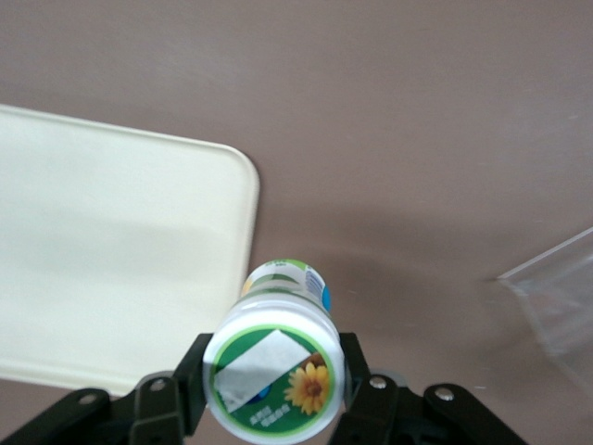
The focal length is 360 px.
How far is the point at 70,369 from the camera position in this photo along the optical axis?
0.37 meters

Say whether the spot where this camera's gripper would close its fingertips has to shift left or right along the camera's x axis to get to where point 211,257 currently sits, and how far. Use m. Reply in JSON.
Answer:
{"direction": "left", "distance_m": 0.076}

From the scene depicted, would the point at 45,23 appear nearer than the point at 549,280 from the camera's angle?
Yes

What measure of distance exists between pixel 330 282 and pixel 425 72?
20.9 centimetres

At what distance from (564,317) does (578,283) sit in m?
0.04

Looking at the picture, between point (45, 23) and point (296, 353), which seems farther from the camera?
point (45, 23)

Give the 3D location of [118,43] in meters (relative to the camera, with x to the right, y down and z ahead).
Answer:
(-0.157, -0.155, 0.305)

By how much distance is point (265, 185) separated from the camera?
1.083 feet

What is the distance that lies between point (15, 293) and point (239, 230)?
0.769ft

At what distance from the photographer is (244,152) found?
324 mm

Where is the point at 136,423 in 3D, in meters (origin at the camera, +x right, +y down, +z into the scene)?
(-0.039, 0.048, 0.084)

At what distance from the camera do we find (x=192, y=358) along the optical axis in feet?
0.40

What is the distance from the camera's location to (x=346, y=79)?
31.0 centimetres

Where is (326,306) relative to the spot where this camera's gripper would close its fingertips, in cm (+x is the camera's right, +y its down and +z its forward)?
(2.4, -0.8, 3.8)

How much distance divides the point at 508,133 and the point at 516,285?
14.8 centimetres

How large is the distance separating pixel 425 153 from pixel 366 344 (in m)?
0.20

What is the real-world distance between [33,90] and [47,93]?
1.2 centimetres

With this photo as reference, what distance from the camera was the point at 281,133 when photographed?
32.0 cm

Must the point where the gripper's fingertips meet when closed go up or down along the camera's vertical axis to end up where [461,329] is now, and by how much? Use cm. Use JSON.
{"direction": "down", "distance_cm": 5.5}

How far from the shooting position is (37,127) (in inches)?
12.50

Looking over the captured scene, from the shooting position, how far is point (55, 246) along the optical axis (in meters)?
0.34

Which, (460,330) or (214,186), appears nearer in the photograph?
(214,186)

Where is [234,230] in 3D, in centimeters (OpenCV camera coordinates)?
(-6.2, 0.7, 33.7)

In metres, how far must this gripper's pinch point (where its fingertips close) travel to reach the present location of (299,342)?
0.03

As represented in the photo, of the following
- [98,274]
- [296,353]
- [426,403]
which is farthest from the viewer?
[98,274]

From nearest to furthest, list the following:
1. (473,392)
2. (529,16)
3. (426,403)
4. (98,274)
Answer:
(426,403) < (529,16) < (98,274) < (473,392)

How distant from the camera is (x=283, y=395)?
0.420 feet
